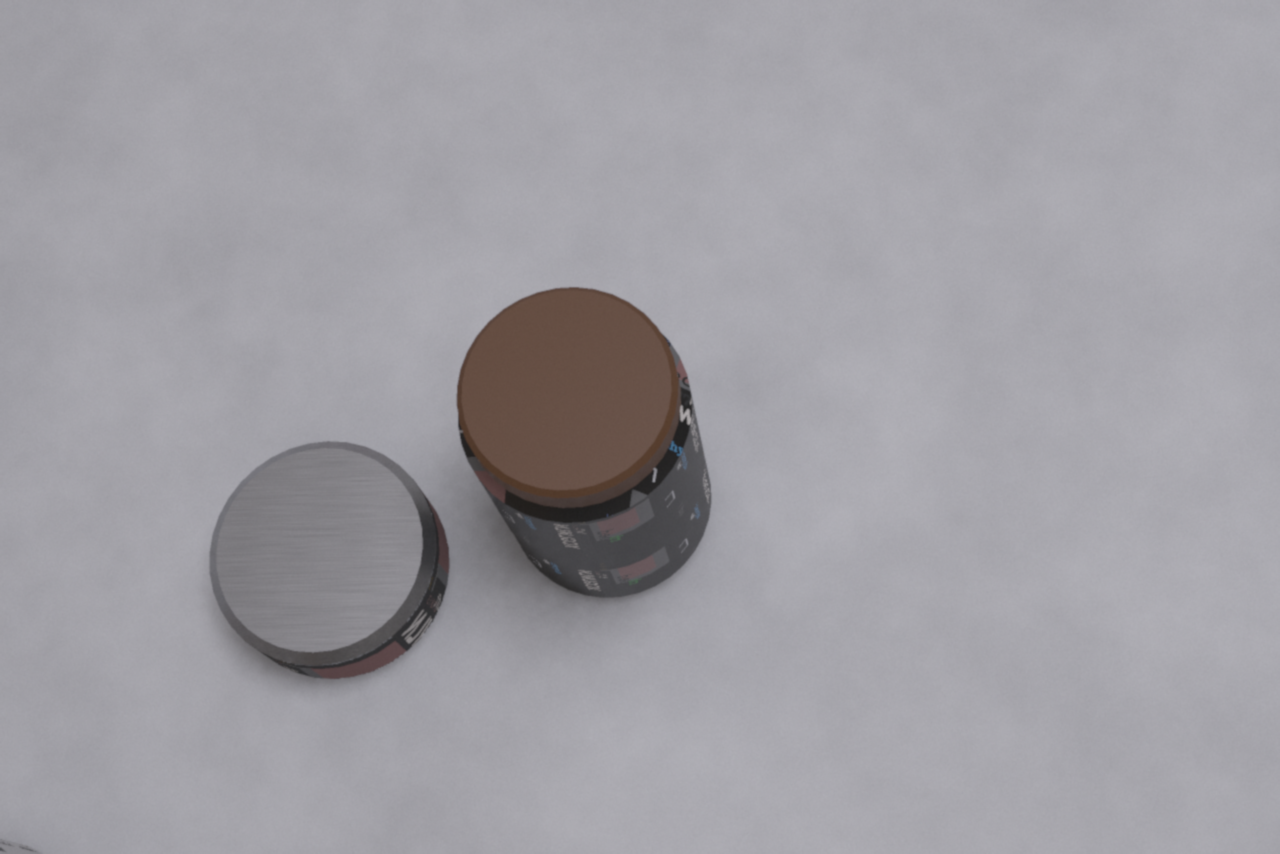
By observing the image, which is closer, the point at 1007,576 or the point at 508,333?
the point at 508,333

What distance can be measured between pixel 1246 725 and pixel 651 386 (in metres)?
0.256

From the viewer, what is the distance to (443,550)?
698mm

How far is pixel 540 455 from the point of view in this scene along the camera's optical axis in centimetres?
58.3

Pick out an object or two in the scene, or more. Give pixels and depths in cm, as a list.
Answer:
- jar (586, 440): 58.4 cm

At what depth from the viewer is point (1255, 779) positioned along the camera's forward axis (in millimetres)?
660

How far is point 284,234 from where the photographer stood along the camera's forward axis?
2.505 feet

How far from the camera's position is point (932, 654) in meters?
0.685

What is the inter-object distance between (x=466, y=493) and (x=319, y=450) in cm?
6.1

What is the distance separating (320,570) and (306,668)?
36 millimetres

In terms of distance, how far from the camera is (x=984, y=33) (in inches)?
29.98

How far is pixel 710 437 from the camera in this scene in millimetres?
719

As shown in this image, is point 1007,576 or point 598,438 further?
point 1007,576

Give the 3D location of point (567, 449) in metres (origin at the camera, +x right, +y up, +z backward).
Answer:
(-0.023, -0.007, -0.583)

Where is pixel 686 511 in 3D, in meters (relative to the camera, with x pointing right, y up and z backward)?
(0.016, -0.029, -0.650)

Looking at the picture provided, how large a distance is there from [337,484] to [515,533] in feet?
0.261

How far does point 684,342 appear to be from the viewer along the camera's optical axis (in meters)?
0.732

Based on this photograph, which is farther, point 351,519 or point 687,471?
point 351,519
